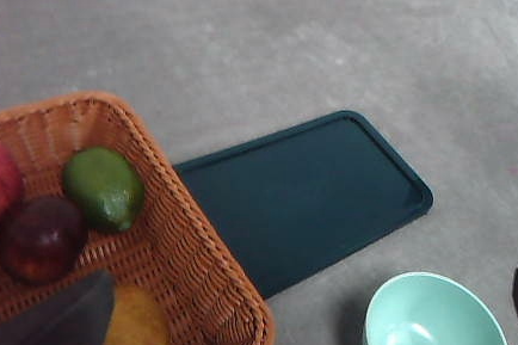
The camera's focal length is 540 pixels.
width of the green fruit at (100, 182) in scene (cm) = 5
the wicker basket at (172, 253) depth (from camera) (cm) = 45
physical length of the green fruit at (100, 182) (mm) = 74
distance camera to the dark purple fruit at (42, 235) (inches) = 15
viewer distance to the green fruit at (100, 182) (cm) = 44
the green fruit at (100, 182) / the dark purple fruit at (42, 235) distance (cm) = 6
